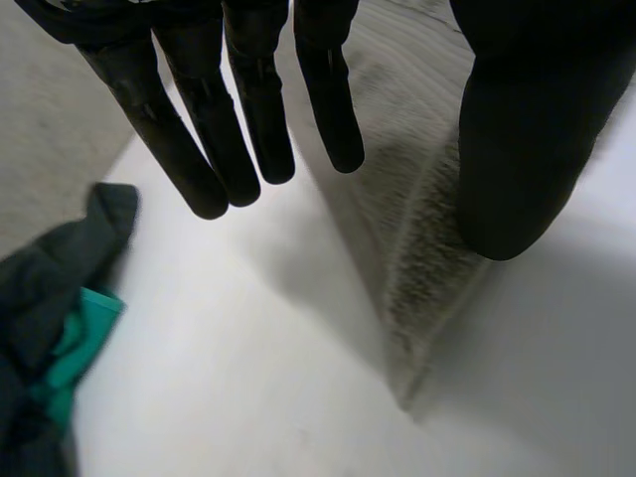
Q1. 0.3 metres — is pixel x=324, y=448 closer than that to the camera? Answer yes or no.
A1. yes

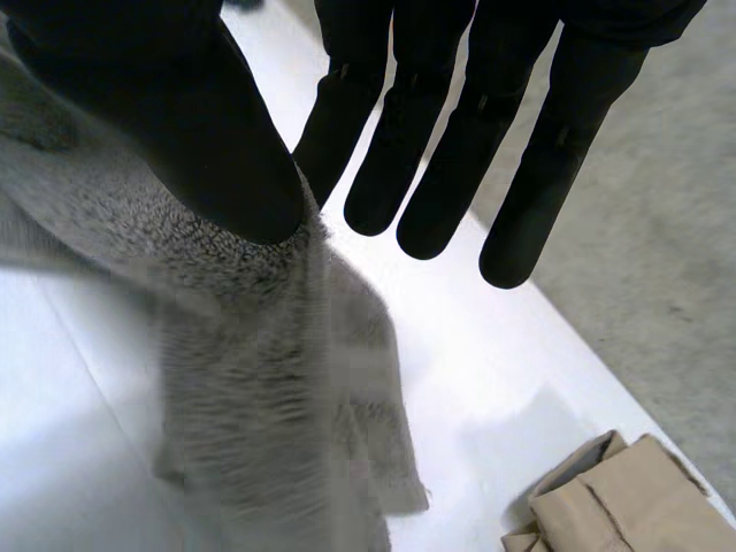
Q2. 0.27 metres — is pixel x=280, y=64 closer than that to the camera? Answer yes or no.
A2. no

